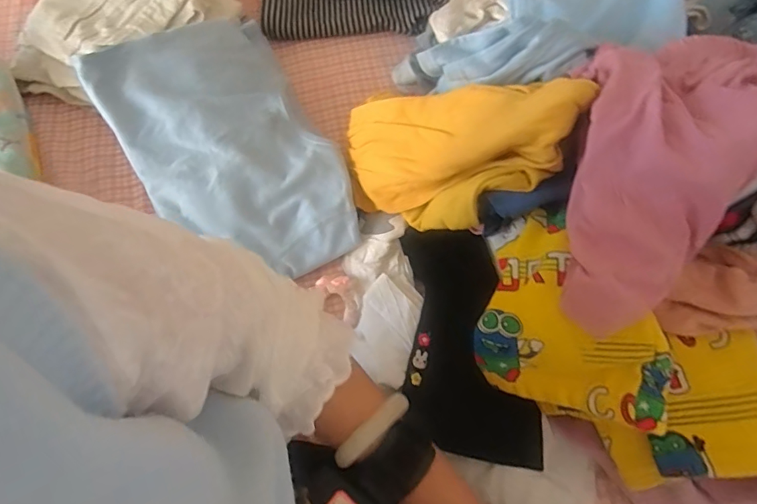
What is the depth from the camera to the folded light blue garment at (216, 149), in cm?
55.7
